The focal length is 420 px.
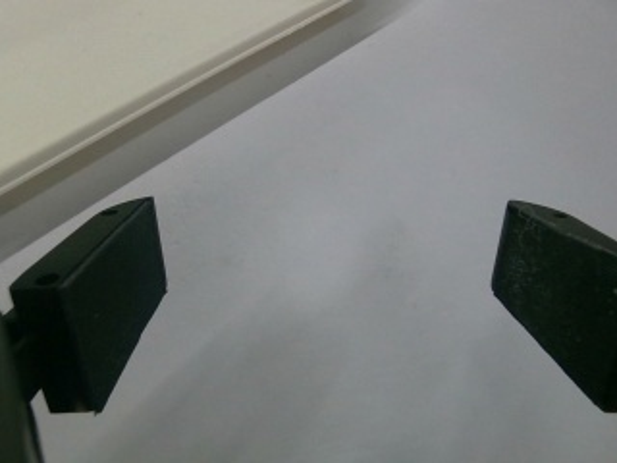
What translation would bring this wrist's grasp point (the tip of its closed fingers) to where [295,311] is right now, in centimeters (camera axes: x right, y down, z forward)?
(-1.2, 2.5, 3.0)

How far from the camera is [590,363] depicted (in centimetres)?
7.6

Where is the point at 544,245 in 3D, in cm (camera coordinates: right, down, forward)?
(4.9, 0.3, 8.7)

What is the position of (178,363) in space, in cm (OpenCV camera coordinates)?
(-4.1, 4.1, 13.0)

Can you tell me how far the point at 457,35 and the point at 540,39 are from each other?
49mm

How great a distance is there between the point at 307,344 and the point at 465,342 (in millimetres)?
53

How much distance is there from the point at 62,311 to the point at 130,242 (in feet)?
0.079

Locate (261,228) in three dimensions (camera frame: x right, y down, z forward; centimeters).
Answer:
(-1.8, -0.1, 15.8)

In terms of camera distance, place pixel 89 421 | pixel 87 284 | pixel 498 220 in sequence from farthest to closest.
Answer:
pixel 498 220, pixel 89 421, pixel 87 284

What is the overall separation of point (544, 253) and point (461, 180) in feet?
0.318

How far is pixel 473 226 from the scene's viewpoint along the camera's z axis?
0.166 metres

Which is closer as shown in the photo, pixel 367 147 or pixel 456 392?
pixel 456 392

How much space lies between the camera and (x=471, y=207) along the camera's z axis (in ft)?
0.562

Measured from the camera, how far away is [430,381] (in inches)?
5.25

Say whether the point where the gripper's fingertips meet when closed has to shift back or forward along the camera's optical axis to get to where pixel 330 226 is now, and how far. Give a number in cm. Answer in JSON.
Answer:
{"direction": "forward", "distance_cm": 4.9}

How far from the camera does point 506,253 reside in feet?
0.323

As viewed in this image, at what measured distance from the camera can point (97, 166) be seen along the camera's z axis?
16.8 cm

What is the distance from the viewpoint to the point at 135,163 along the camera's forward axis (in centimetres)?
17.0

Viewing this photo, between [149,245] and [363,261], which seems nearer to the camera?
[149,245]

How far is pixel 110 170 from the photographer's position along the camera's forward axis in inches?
6.57

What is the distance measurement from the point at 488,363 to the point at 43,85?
0.715 ft

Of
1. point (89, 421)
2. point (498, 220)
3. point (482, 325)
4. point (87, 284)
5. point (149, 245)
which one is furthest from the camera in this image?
point (498, 220)

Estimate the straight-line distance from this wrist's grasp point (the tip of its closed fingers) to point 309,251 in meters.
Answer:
0.044

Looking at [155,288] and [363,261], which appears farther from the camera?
[363,261]

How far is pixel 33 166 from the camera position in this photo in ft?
0.467

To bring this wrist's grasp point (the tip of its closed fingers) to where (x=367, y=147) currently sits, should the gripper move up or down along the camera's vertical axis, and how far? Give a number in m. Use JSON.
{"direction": "up", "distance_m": 0.039}
